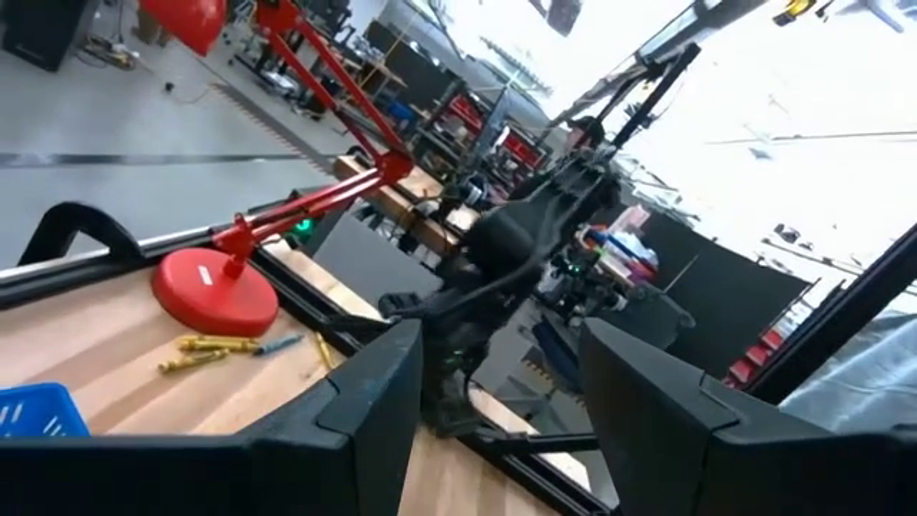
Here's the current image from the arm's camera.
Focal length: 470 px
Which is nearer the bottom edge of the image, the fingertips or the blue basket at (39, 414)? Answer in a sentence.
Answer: The blue basket at (39, 414) is nearer the bottom of the image than the fingertips.
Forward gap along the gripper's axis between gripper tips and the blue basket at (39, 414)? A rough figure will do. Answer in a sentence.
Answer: The remaining forward travel before the fingers are even with the blue basket at (39, 414) is 0.16 m.
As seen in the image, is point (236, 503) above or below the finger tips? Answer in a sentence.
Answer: In the image, point (236, 503) is below the finger tips.
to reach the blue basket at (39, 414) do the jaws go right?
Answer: No
